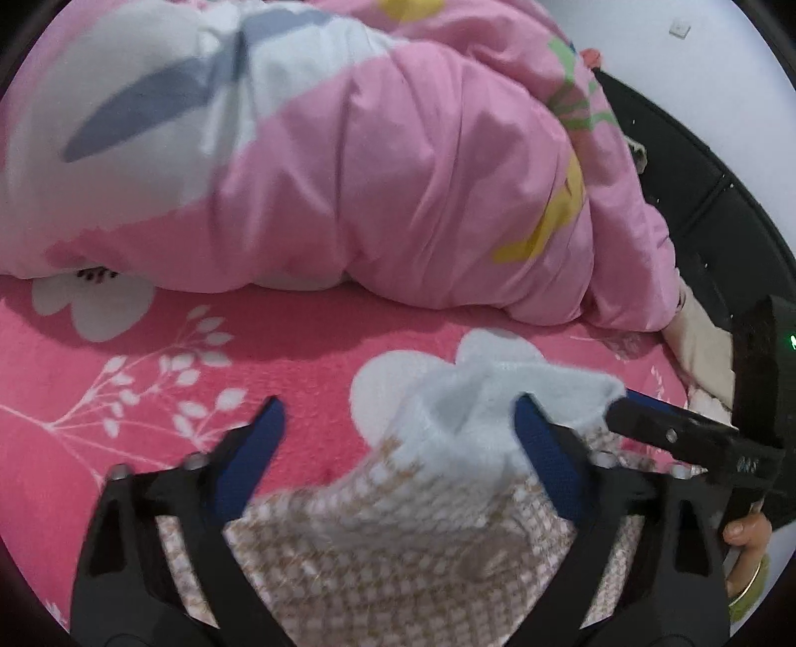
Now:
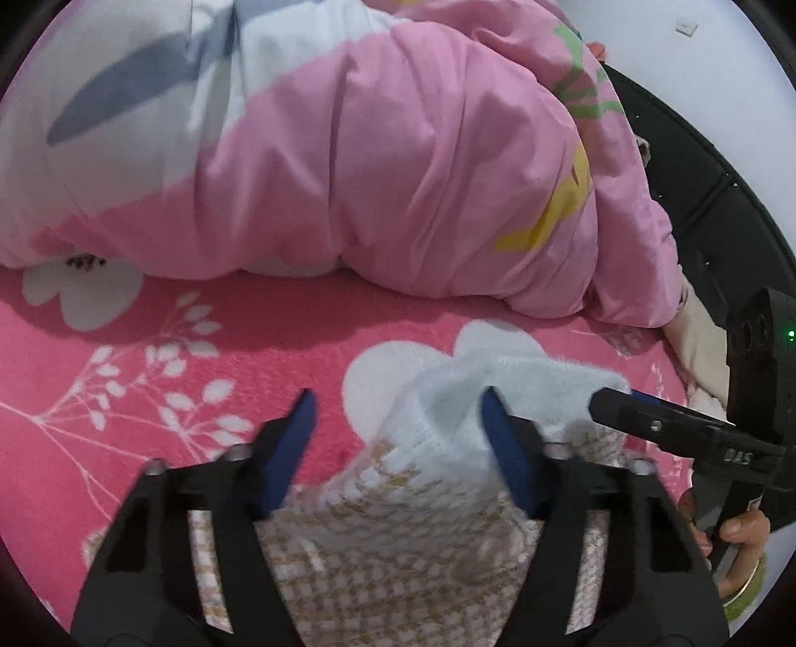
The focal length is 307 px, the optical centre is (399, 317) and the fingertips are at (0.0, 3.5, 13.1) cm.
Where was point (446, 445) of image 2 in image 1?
[447, 441]
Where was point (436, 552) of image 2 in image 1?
[441, 550]
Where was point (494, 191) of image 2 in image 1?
[491, 205]
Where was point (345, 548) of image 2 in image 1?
[353, 546]
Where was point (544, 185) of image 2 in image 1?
[538, 198]
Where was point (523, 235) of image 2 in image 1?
[520, 246]
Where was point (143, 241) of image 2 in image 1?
[157, 255]
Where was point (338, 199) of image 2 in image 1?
[343, 217]
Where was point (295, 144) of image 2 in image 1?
[303, 165]
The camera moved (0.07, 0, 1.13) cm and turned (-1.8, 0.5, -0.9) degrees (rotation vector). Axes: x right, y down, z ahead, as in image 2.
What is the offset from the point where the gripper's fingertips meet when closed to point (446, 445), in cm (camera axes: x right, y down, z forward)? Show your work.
Match in image 1: (447, 441)
Lens distortion: too large to triangulate
Estimated depth ≈ 9.3 cm
Right of the camera ≈ 1.5 cm
Down from the camera ≈ 4.2 cm
Offset = (right, down, depth) - fingertips = (1.5, 4.2, 9.3) - (0.0, 3.5, 13.1) = (1.5, 0.7, -3.8) cm
Is that point where the fingertips would close? maybe
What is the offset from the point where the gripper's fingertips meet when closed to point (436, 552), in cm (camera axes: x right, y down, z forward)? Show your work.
Match in image 1: (441, 550)
Lens distortion: too large to triangulate
Estimated depth ≈ 13.2 cm
Right of the camera ≈ 2.0 cm
Down from the camera ≈ 13.0 cm
Offset = (right, down, depth) - fingertips = (2.0, 13.0, 13.2) - (0.0, 3.5, 13.1) = (2.0, 9.5, 0.1) cm
Is that point where the fingertips would close? no
